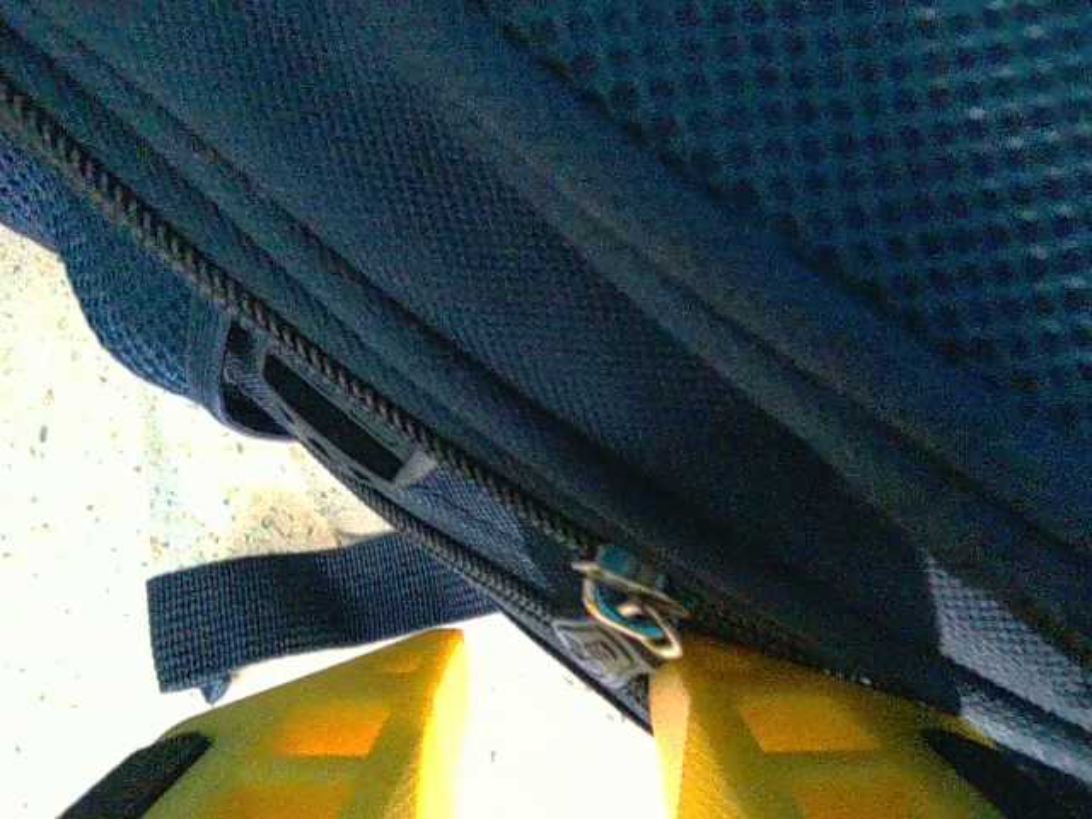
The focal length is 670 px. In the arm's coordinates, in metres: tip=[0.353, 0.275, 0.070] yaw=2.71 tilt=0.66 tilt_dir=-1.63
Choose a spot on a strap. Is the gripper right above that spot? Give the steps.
Strap: pixel (377, 589)
Spot straight below the gripper: (626, 612)
Error right in the image ≈ -0.055 m
Error up in the image ≈ 0.004 m
Image right, in the arm's axes = (cos(yaw), sin(yaw)) = (cos(2.71), sin(2.71)) = (-0.908, 0.418)
Image up, in the arm's axes = (-sin(yaw), cos(yaw)) = (-0.418, -0.908)
Move = error right * image right + error up * image up = -0.055 * (-0.908, 0.418) + 0.004 * (-0.418, -0.908) = (0.048, -0.027) m
Target = tip + move = (0.353, 0.275) + (0.048, -0.027) = (0.401, 0.248) m
Distance to move = sqrt(0.048^2 + (-0.027)^2) = 0.055 m
Lined up (within 0.02 m)? 0.055 >= 0.02, so no
